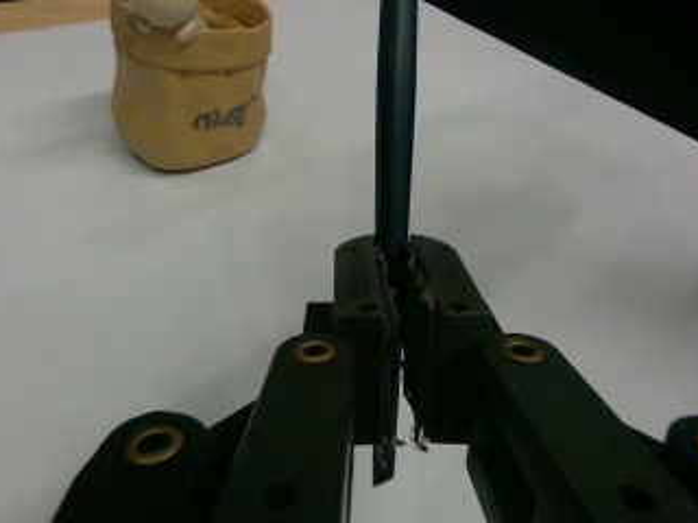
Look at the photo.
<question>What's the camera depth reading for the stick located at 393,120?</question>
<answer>8.7 centimetres</answer>
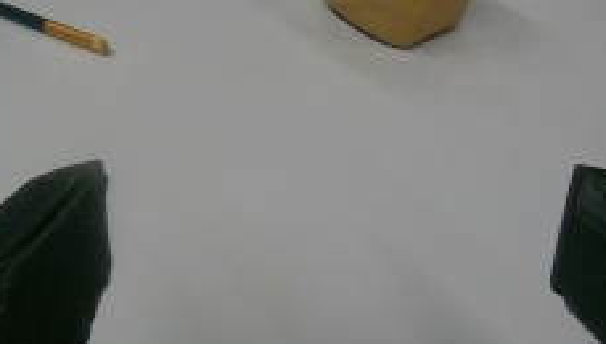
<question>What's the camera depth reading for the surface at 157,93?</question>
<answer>28.7 centimetres</answer>
